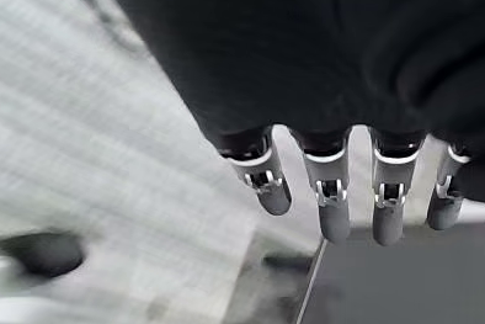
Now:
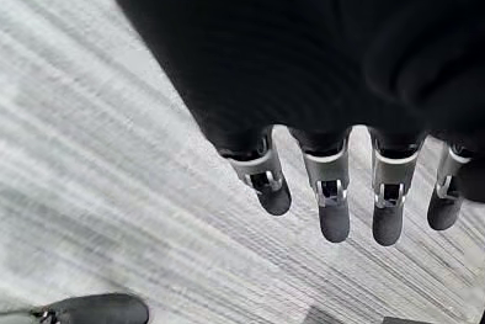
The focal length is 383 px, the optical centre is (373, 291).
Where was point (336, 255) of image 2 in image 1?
hidden
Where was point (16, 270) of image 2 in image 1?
out of view
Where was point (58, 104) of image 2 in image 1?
out of view
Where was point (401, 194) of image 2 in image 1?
on the gripper
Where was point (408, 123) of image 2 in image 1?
on the gripper
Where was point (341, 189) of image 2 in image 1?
on the gripper
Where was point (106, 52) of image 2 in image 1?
out of view
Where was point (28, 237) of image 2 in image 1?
out of view
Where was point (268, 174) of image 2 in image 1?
on the gripper
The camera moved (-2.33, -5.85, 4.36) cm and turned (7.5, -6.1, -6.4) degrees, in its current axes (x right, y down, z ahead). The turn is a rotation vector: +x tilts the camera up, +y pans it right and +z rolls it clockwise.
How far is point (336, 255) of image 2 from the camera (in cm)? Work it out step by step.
Match in image 1: hidden, so can't triangulate
Estimated depth ≈ 71.2 cm
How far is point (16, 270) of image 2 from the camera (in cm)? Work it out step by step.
Match in image 1: out of view, so can't triangulate
Estimated depth ≈ 45.7 cm
